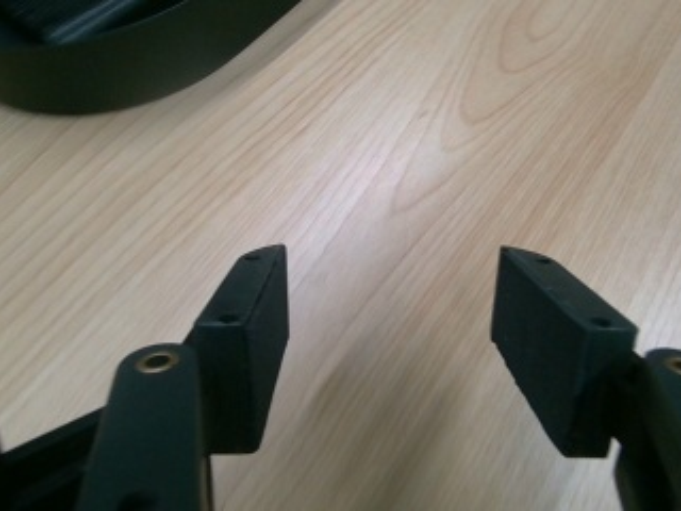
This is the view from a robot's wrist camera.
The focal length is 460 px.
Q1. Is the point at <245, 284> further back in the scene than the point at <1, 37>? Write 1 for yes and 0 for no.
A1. 0

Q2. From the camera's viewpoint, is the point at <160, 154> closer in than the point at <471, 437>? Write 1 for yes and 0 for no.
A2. 0

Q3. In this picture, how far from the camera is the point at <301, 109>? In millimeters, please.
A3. The point at <301, 109> lies at roughly 171 millimetres from the camera.

